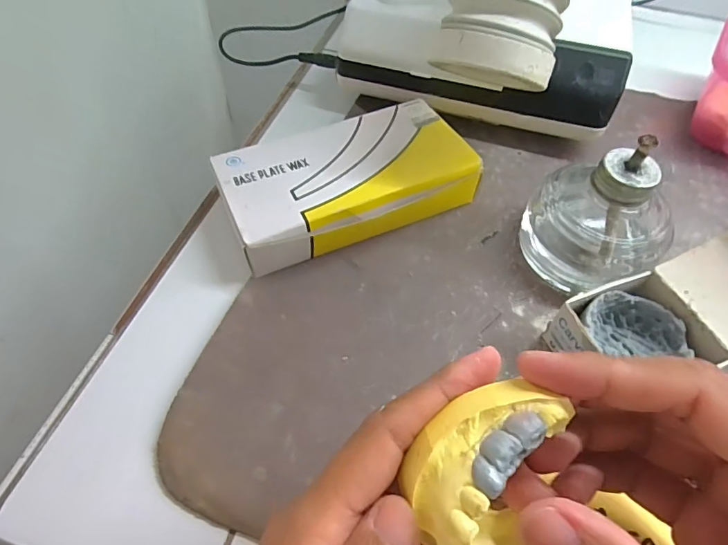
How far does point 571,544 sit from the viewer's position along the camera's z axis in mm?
111

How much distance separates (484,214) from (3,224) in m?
0.397

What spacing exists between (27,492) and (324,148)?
23.2 cm

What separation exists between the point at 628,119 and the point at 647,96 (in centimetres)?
3.5

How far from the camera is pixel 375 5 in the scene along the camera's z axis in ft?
1.032

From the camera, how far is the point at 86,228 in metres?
0.485

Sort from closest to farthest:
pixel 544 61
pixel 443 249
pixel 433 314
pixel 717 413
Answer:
pixel 717 413 < pixel 544 61 < pixel 433 314 < pixel 443 249

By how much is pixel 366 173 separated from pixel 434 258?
65 millimetres

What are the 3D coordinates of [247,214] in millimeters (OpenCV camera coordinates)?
(-64, -32, 254)

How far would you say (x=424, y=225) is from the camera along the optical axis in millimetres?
295

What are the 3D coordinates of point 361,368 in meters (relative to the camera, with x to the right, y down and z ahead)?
(-0.001, 0.050, 0.237)

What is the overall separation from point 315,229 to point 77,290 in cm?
36.0

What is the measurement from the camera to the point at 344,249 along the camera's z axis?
280mm

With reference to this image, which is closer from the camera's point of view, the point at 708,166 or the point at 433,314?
the point at 433,314

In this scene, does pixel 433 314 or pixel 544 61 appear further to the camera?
pixel 433 314

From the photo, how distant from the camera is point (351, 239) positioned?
0.922 ft

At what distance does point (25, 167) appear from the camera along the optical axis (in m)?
0.408

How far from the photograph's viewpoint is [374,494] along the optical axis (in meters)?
0.138

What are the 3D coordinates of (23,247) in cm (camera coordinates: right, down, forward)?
(-30.8, -2.3, 41.4)

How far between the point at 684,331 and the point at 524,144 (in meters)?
0.175

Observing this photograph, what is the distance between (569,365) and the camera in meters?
0.132

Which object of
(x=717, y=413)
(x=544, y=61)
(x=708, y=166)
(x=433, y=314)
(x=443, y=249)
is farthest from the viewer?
(x=708, y=166)

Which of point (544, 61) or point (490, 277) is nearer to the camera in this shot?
point (544, 61)
